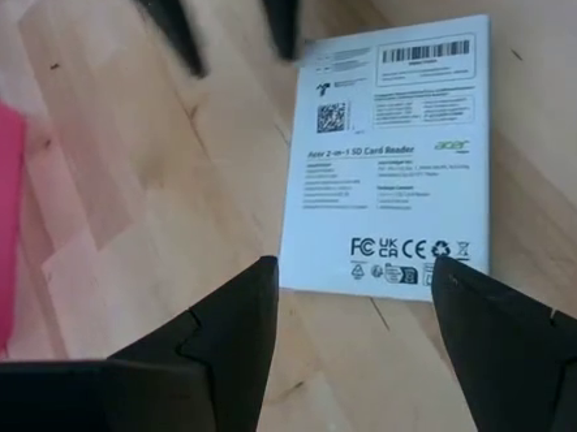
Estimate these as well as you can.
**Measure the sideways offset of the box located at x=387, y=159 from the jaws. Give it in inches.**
0.7 in to the right

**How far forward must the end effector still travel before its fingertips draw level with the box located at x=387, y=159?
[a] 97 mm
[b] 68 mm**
[b]

